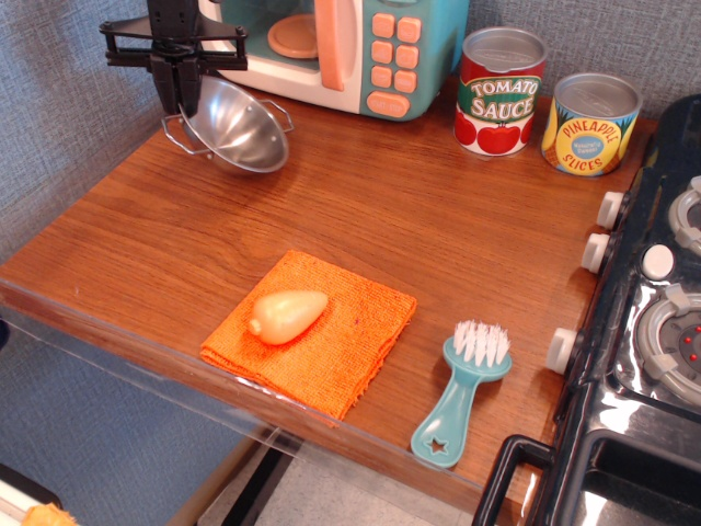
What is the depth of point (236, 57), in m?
0.489
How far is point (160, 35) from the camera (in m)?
0.467
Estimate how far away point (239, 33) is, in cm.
47.6
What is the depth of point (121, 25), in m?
0.474
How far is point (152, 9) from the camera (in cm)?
45.3
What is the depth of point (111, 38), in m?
0.475
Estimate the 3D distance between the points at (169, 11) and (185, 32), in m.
0.017
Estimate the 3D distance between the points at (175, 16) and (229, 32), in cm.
3.8
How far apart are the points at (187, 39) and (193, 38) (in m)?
0.004
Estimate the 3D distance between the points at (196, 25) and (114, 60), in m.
0.066
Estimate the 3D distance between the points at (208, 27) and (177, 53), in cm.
3.0
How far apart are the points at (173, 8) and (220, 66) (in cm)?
5.4
